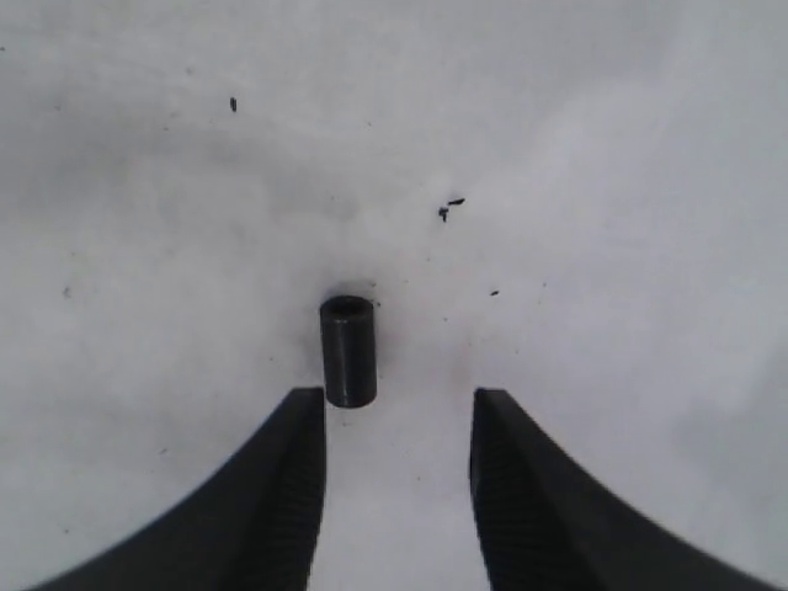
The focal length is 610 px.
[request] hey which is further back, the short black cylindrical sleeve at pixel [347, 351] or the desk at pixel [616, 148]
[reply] desk
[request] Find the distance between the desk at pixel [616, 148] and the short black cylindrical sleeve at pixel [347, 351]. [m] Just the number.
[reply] 0.12
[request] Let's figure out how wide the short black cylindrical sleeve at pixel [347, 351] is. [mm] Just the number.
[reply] 17
